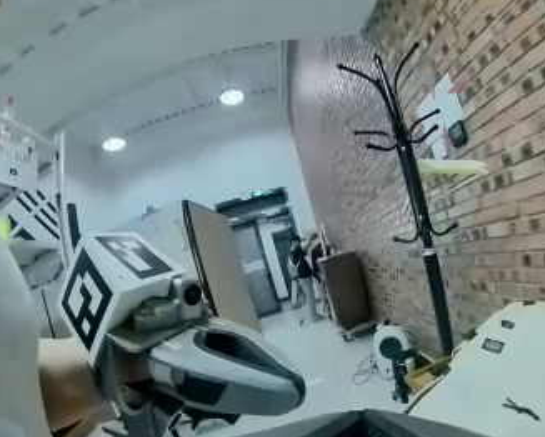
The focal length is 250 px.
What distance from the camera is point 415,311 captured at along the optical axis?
61.34 inches

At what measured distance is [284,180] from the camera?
21.499ft

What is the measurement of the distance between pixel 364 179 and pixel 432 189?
111.6 centimetres

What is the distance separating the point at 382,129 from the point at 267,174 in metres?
5.062

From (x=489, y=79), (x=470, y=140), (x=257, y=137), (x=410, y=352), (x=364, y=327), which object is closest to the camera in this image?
(x=489, y=79)

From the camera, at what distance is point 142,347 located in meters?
0.161

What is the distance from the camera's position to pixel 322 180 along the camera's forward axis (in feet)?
14.194

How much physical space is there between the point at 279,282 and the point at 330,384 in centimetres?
420.1

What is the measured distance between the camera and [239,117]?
6901 millimetres

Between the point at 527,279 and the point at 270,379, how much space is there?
95.6 cm

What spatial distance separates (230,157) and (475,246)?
20.974 feet

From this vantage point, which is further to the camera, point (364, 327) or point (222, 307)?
point (364, 327)

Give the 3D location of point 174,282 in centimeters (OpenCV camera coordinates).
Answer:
(-8.3, 4.9, 21.2)

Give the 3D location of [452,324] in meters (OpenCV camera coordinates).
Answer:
(0.994, 0.567, 1.067)

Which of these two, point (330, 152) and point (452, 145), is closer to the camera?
point (452, 145)

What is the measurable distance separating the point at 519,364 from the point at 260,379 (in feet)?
1.438

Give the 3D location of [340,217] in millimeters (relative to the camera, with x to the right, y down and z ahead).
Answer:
(935, -34, 3492)

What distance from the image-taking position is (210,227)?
8.546 feet

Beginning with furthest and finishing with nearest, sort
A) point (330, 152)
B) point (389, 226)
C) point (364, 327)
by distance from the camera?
1. point (330, 152)
2. point (364, 327)
3. point (389, 226)

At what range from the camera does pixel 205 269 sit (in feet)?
7.189

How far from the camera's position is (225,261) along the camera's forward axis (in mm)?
2678

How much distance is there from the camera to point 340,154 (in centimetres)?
285.0

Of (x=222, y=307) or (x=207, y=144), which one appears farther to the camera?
(x=207, y=144)
